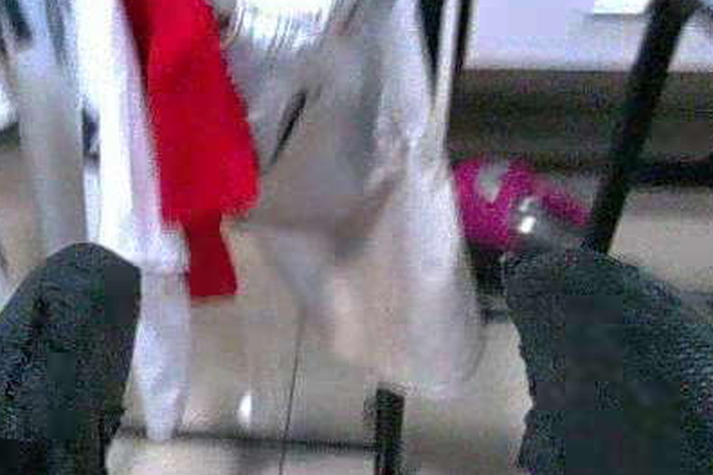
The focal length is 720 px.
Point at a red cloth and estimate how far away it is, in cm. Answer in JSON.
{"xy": [207, 161], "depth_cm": 50.6}
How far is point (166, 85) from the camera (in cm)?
47.9
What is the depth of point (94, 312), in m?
0.081
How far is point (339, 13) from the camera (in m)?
0.460
